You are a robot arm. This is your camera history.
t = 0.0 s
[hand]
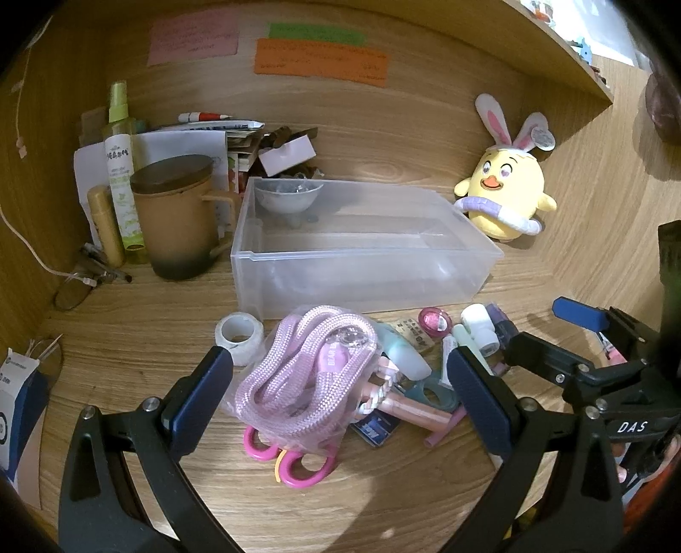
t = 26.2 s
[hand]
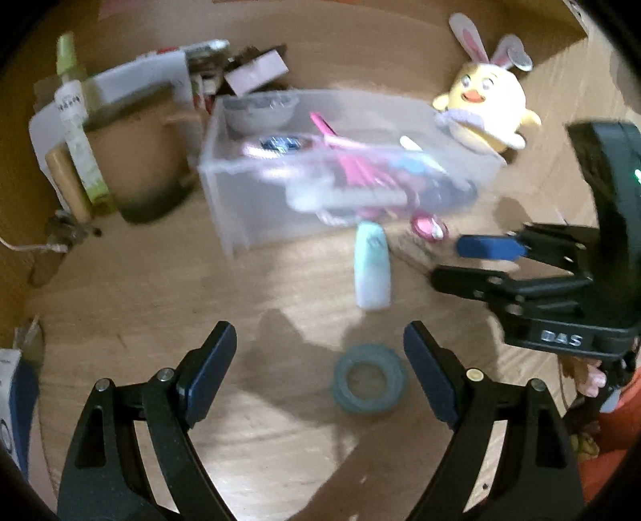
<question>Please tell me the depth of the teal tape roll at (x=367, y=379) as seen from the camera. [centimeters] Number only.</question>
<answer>12.7</answer>
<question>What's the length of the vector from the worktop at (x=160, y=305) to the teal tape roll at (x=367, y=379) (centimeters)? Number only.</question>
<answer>14.5</answer>
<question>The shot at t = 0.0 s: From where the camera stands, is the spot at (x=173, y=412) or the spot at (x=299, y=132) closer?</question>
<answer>spot at (x=173, y=412)</answer>
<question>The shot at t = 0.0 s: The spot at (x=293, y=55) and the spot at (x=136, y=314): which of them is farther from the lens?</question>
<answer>spot at (x=293, y=55)</answer>
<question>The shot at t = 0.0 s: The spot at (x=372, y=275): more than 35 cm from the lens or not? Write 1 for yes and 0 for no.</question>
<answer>0</answer>
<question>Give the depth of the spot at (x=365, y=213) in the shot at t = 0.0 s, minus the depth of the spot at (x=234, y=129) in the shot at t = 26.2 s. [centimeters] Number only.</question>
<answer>11.2</answer>
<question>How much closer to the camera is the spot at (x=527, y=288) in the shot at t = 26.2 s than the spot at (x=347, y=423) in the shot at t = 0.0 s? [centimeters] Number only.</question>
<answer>5.0</answer>
